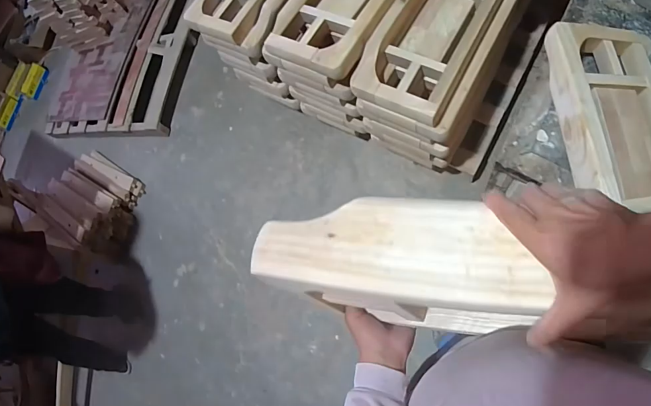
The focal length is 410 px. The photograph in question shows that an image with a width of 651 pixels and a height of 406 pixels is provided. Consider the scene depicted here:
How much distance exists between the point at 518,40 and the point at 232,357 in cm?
157.0

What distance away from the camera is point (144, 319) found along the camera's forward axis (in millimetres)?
1550

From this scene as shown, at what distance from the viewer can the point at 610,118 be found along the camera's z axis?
0.62 meters

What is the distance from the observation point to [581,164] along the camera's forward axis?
24.76 inches

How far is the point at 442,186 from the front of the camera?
4.475 feet

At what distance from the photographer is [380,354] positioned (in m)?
0.50

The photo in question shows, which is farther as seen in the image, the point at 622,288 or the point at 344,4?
the point at 344,4

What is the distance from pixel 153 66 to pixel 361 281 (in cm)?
174.4

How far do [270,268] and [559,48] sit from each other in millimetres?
661

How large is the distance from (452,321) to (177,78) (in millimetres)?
1643

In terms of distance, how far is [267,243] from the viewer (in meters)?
0.43

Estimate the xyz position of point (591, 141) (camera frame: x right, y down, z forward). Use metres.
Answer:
(0.455, -0.109, 0.591)

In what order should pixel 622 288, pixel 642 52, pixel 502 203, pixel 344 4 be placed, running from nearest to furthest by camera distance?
pixel 622 288
pixel 502 203
pixel 642 52
pixel 344 4

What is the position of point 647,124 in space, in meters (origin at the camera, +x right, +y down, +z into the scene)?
(0.621, -0.156, 0.603)

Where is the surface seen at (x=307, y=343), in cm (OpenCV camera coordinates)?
(-8.1, 48.1, 135.9)

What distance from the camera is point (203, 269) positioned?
59.50 inches

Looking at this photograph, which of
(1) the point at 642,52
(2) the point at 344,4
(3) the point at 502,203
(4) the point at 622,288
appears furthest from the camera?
(2) the point at 344,4

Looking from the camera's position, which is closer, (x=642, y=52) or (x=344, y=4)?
(x=642, y=52)

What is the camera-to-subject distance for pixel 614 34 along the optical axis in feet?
2.04

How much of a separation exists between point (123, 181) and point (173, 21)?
80.5 centimetres

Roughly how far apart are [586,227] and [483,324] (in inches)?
10.97

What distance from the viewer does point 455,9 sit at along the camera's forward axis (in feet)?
3.12
